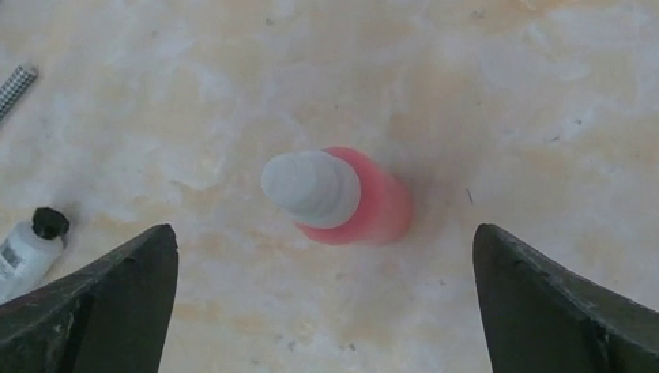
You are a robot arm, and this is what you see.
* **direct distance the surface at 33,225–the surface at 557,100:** 25.4 centimetres
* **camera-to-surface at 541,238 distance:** 24.9 centimetres
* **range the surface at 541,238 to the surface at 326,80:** 12.1 centimetres
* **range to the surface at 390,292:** 26.3 centimetres
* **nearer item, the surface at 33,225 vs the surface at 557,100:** the surface at 557,100
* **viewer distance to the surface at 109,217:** 30.2 centimetres
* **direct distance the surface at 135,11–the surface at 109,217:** 10.9 centimetres
